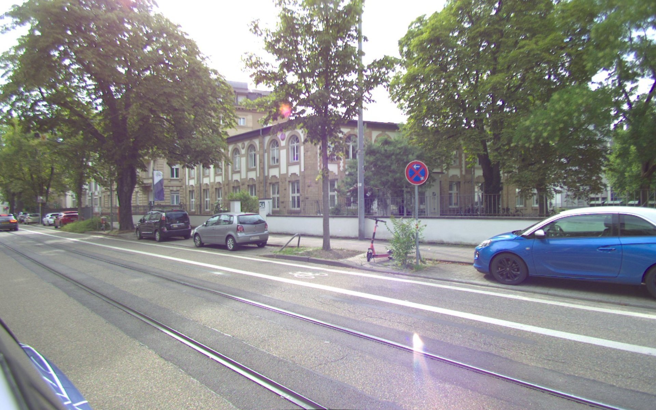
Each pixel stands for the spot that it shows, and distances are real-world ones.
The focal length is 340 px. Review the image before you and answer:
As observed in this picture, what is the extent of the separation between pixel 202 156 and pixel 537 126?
1704 cm

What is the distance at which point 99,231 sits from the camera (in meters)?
27.0

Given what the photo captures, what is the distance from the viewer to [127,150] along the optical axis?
21811 mm

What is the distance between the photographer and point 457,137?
23083 mm

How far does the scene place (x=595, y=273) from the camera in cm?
581

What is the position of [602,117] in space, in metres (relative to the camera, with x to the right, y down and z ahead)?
(12.05, -3.62, 14.69)

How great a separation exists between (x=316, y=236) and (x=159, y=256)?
23.9 ft

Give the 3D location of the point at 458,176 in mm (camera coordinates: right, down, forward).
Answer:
(11901, -2324, 30036)

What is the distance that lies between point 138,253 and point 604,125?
1900cm

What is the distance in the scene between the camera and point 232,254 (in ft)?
40.9

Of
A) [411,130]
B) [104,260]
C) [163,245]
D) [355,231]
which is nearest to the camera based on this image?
[104,260]

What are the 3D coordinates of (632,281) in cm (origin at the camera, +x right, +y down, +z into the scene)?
(501, 121, 551)

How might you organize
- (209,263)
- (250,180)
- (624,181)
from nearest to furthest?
(209,263) → (250,180) → (624,181)

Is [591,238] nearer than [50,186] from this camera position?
Yes

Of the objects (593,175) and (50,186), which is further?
(50,186)

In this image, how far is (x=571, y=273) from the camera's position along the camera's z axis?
19.8 feet

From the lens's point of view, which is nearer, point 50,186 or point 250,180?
point 250,180

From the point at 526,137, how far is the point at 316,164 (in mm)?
13807

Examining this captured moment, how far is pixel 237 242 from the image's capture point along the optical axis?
12.8m

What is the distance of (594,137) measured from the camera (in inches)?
567

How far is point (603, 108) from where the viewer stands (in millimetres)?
13681

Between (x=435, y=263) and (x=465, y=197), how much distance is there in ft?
76.7

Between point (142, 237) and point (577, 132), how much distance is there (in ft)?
70.3
